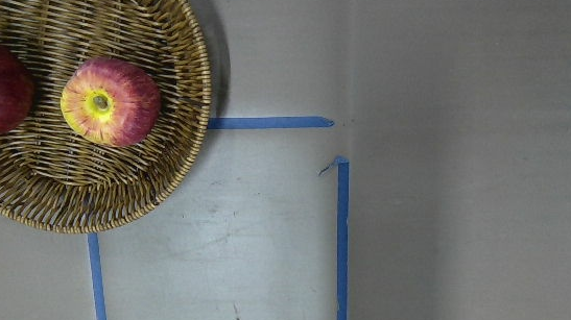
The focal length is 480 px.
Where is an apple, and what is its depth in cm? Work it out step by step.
Pixel: (111, 100)
Opposite edges: (91, 141), (130, 63)
Size in the image = √((130 - 91)² + (141 - 63)²) = 87 px
True size ≈ 6.7 cm
Depth = focal length · true size / size in the image = 480 · 6.7 / 87 = 37.0 cm
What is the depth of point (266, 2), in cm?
40.4
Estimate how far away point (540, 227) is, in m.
0.441
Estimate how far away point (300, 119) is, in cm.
42.6
